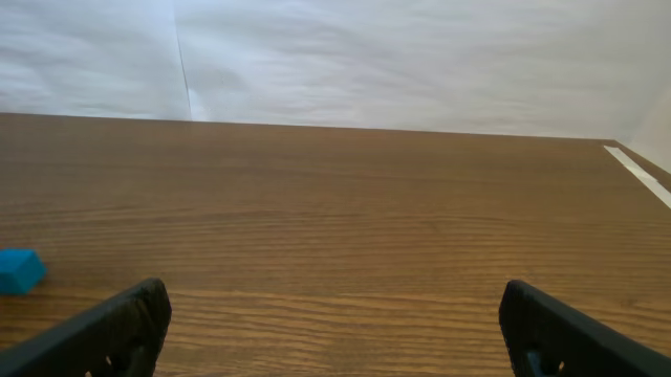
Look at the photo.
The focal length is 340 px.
Input: How far is the blue cube at <22, 267> from where the picture was taken? (in centimeters) Leave out the unit.
Output: 29
Input: How much do the fingers need to go left or right to get in line with the blue cube at <22, 267>? (in centimeters)
Output: left by 27
